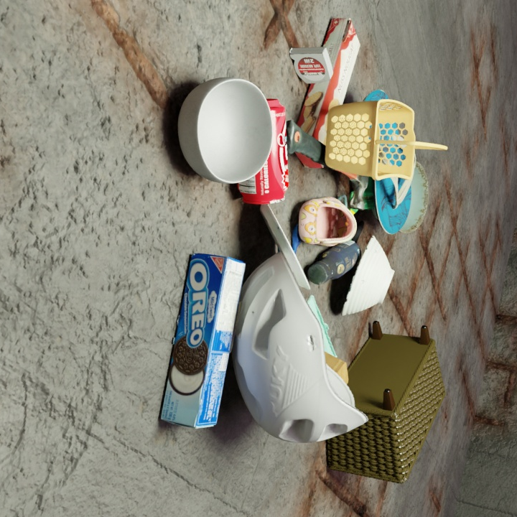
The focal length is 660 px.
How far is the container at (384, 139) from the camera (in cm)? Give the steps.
Edge pixels: (325, 151), (447, 148)
Physical size ~ 20.4 cm
Size in the image = sqrt((447 - 325)**2 + (151 - 148)**2) = 122 px
Distance from the camera = focal length * physical size / size in the image = 660 * 20.4 / 122 = 110.4 cm
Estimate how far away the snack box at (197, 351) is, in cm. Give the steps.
Edge pixels: (219, 255), (186, 426)
Physical size ~ 23.3 cm
Size in the image = sqrt((219 - 186)**2 + (426 - 255)**2) = 174 px
Distance from the camera = focal length * physical size / size in the image = 660 * 23.3 / 174 = 88.4 cm
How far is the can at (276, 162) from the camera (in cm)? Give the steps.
Edge pixels: (279, 101), (245, 203)
Physical size ~ 15.4 cm
Size in the image = sqrt((279 - 245)**2 + (203 - 101)**2) = 108 px
Distance from the camera = focal length * physical size / size in the image = 660 * 15.4 / 108 = 94.1 cm
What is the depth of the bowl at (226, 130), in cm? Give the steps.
Edge pixels: (225, 78), (225, 183)
Physical size ~ 13.6 cm
Size in the image = 183 - 78 = 105 px
Distance from the camera = focal length * physical size / size in the image = 660 * 13.6 / 105 = 85.5 cm
